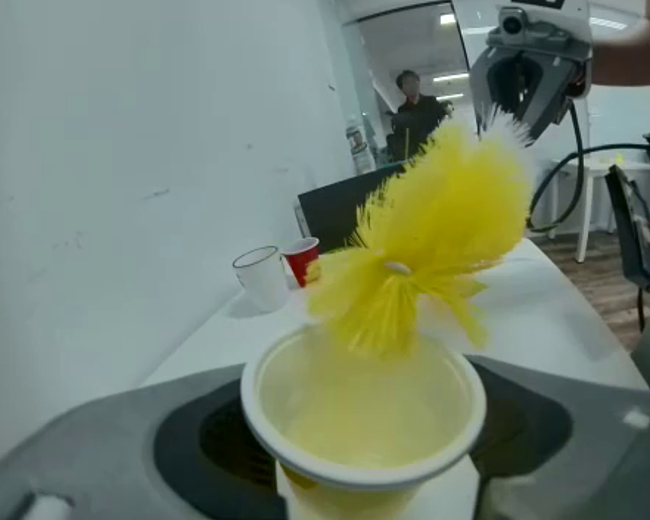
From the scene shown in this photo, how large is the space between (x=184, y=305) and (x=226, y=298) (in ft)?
0.315

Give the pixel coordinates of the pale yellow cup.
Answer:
(364, 416)

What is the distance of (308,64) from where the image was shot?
82.6 centimetres

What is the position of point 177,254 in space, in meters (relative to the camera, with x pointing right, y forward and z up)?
(-0.268, 0.382, 0.009)

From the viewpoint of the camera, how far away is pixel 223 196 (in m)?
0.479

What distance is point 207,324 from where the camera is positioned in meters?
0.396

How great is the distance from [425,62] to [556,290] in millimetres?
2540

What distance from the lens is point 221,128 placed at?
1.530ft

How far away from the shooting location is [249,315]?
385mm

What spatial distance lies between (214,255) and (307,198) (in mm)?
339

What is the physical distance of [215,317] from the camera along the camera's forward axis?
0.412 meters

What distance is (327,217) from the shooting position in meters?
0.680

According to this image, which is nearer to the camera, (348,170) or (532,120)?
(532,120)

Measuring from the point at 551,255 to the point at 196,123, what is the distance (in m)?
2.560

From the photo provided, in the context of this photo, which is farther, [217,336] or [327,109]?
[327,109]

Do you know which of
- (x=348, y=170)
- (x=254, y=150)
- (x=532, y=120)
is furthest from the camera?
(x=348, y=170)

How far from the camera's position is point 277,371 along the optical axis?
0.284ft

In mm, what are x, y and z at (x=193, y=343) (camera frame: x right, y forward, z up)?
(-224, 349, -139)
